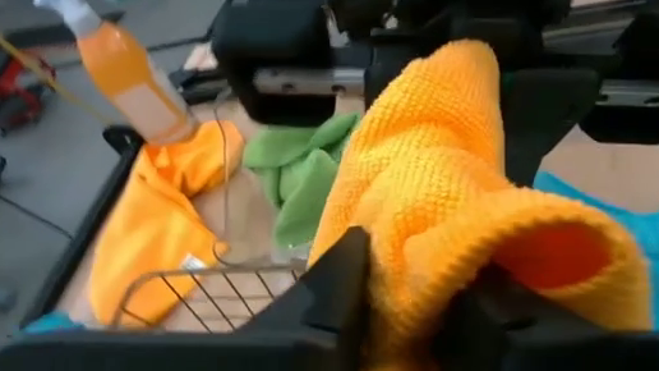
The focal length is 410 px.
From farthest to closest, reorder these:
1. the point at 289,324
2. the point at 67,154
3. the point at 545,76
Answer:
the point at 67,154, the point at 545,76, the point at 289,324

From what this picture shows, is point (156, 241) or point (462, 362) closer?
point (462, 362)

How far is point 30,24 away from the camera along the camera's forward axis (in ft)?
13.581

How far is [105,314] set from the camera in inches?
18.11

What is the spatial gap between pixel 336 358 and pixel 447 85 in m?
0.079

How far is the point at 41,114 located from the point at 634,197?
3.472m

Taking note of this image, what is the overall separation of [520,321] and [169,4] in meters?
3.919

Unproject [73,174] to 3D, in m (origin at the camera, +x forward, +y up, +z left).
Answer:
(2.362, 0.061, 1.416)

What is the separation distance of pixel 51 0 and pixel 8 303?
6.314 ft

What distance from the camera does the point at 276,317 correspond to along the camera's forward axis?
2.46 inches

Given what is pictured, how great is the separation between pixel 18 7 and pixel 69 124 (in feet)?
9.693

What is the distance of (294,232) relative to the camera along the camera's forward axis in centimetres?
43.6

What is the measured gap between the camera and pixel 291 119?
0.185 meters

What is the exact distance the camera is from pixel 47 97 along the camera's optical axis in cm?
309.2

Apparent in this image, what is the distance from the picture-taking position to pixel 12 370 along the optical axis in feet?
0.119

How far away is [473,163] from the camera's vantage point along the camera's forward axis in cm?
9.2

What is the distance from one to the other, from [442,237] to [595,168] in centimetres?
42.1

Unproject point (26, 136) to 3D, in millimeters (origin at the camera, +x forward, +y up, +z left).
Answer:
(2830, 326, 2003)

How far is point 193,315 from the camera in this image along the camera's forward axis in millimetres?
462

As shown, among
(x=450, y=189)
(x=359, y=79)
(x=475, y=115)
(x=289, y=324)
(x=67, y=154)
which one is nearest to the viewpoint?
(x=289, y=324)

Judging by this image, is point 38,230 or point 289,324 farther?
point 38,230

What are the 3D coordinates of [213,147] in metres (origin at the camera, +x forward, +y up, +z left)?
(0.602, 0.054, 0.164)

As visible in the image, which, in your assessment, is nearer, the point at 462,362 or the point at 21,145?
the point at 462,362
